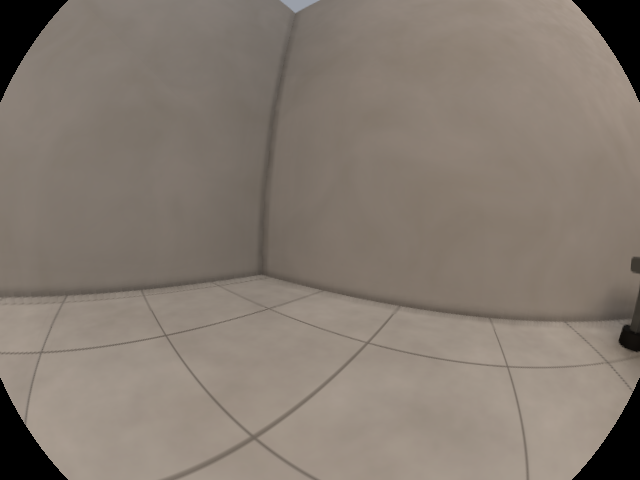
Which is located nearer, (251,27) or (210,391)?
(210,391)

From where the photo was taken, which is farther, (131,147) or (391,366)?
(131,147)

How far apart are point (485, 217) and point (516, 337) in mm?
343

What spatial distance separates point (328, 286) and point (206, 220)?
1.794ft

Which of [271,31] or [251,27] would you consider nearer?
[251,27]

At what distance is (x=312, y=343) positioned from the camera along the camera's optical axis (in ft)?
1.278

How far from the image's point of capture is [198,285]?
703mm

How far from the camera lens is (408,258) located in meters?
0.613

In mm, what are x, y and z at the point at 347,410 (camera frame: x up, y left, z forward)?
(-219, -35, 206)

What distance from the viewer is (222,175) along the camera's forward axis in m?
0.787

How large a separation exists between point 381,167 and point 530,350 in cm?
68.6

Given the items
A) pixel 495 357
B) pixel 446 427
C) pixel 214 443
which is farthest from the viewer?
pixel 495 357

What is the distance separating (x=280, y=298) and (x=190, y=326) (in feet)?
1.072

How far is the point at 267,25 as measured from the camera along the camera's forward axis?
2.583 feet

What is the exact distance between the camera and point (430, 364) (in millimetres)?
294

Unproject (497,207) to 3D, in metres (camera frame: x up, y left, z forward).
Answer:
(0.094, -0.512, 0.448)

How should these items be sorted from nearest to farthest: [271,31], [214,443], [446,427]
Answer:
[214,443] → [446,427] → [271,31]

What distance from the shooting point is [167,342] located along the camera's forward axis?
298 mm

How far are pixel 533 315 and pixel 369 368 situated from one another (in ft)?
1.827

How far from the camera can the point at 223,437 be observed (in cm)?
13.8

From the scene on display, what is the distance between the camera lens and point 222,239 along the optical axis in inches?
32.13

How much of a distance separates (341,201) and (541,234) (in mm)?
693

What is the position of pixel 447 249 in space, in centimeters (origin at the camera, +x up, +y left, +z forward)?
(-2.8, -37.8, 54.3)
